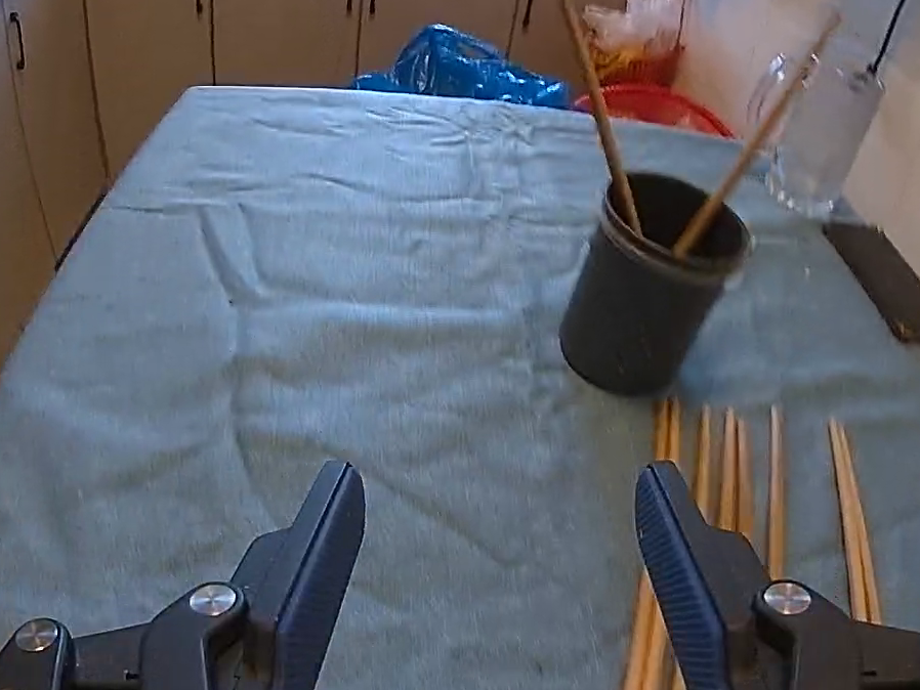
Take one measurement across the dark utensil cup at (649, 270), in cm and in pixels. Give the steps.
True size ≈ 12.4 cm
Endpoints: (585, 379), (698, 188)
Size in pixels = sqrt((698 - 585)^2 + (379 - 188)^2) = 222 px
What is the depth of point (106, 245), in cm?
36.4
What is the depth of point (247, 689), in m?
0.063
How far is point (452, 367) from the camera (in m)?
0.343
